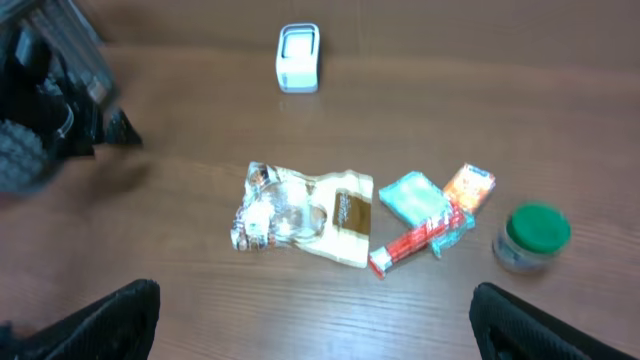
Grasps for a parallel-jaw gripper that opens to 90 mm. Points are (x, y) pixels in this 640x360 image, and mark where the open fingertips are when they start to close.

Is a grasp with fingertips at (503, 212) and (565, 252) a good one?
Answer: Yes

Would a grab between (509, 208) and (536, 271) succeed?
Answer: Yes

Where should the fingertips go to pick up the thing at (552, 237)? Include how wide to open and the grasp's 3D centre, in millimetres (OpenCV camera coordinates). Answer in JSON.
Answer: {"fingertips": [[500, 214], [564, 260]], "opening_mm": 88, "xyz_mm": [278, 75, 419]}

